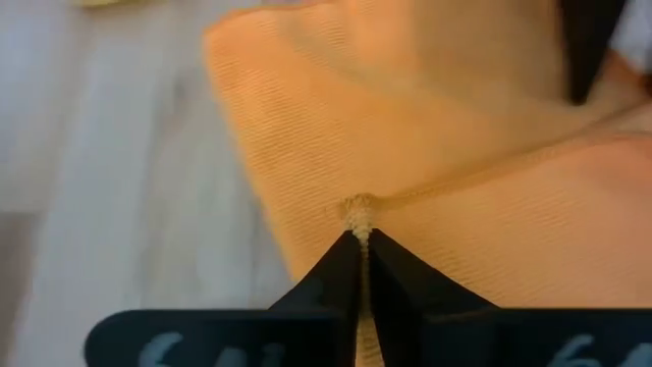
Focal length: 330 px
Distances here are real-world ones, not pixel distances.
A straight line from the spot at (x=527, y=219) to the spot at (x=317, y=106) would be 3.9 inches long.
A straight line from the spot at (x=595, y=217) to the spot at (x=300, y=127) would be 5.1 inches long.
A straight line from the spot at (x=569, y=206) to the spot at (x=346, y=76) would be 4.4 inches long.
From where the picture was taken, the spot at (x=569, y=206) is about 5.4 inches away.
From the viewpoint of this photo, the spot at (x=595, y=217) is 5.4 inches away.
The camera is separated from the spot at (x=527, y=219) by 5.3 inches.
